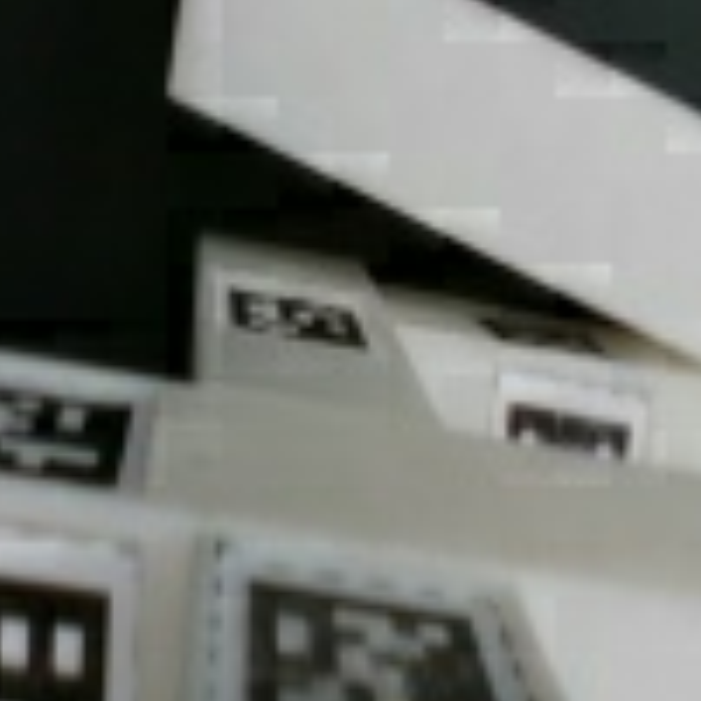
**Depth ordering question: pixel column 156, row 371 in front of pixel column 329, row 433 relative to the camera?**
no

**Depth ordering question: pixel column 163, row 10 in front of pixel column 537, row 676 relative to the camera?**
no

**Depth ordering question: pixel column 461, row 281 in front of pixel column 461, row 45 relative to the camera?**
no

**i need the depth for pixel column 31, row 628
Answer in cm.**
roughly 10.3 cm

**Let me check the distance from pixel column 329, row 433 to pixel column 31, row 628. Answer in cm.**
roughly 3.8 cm

